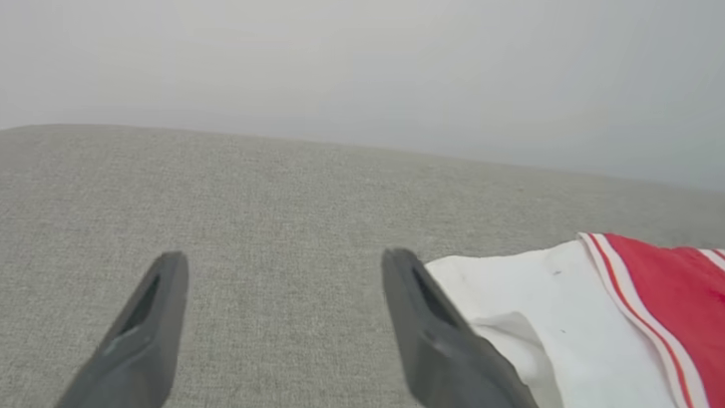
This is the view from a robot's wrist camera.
[request] How far apart, point to point, are point (522, 213) and point (126, 343)? Measure in millimetres. Tell me briefly.
[reply] Just about 327 mm.
[request] What's the range from the camera to point (238, 126)? Measure in millimetres. Tell me briefly.
[reply] Maybe 549 mm.
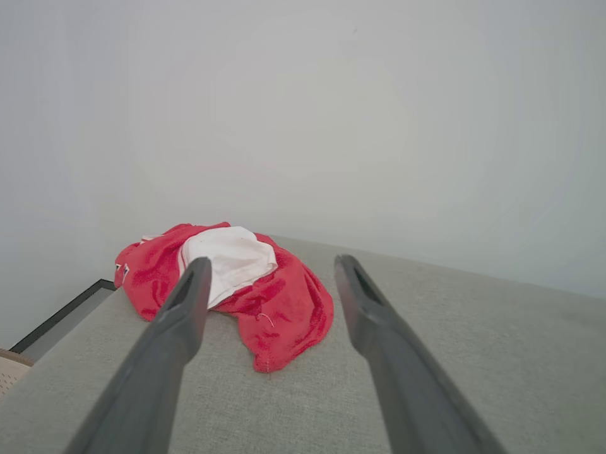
[request] How far apart, point to point, are point (134, 21) and point (84, 70)? Measure in millimetres. Tell me briefly.
[reply] Just about 165 mm.
[request] What's the range from the camera to point (80, 144)? Measure in millimetres. Tell me briefly.
[reply] Maybe 685 mm.
